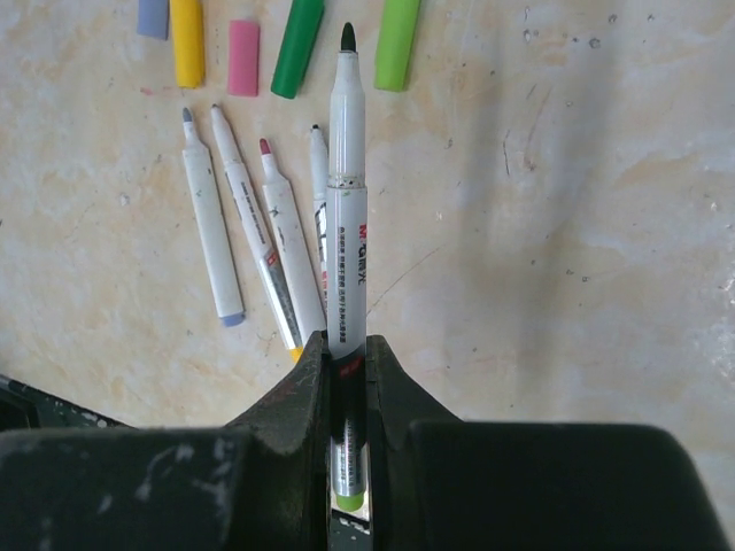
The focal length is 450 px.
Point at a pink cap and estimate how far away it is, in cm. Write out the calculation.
Position in the image: (244, 29)
Edges: (228, 57), (257, 58)
Span in the image = √((257 − 228)² + (58 − 57)²) = 29 px
Physical span ≈ 1.2 cm
Depth = focal length × physical span / span in the image = 450 × 1.2 / 29 = 18.6 cm
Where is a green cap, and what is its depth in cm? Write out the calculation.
Position in the image: (304, 17)
Edges: (281, 43), (311, 51)
Span in the image = √((311 − 281)² + (51 − 43)²) = 31 px
Physical span ≈ 1.2 cm
Depth = focal length × physical span / span in the image = 450 × 1.2 / 31 = 17.4 cm
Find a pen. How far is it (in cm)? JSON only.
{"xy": [346, 192], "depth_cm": 10.5}
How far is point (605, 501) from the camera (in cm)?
3.1
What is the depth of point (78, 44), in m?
0.258
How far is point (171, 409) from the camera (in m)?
0.296
